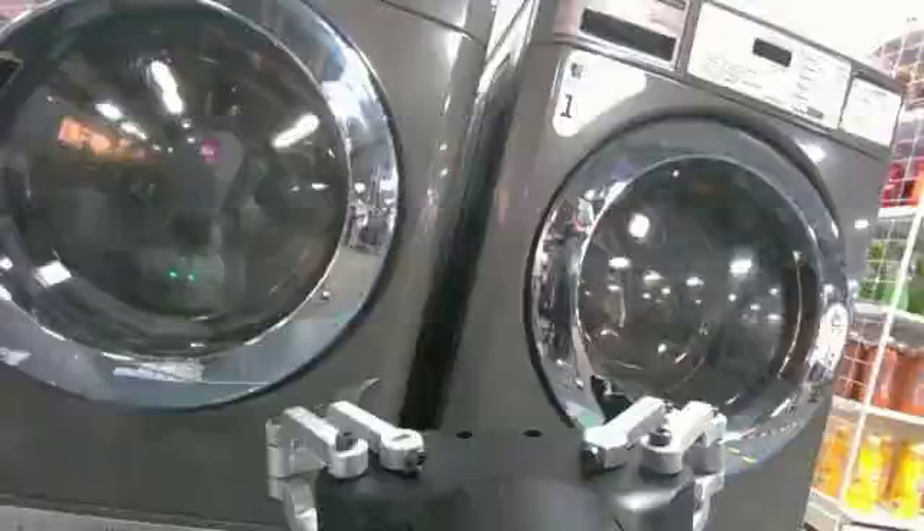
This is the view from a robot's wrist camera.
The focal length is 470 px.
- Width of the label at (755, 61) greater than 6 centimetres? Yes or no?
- yes
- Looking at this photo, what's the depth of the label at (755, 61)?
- 76.3 centimetres
